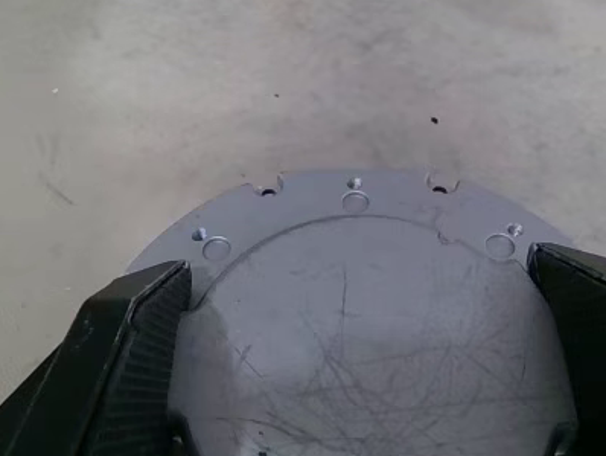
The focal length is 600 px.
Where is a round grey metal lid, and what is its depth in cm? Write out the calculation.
Location: (369, 395)
Edge pixels: (173, 386), (564, 368)
Span in the image = √((564 − 173)² + (386 − 368)²) = 391 px
Physical span ≈ 5.8 cm
Distance from the camera = focal length × physical span ÷ span in the image = 600 × 5.8 ÷ 391 = 8.9 cm
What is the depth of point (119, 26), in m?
0.188
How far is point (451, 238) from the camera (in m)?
0.107
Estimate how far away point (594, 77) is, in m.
0.172
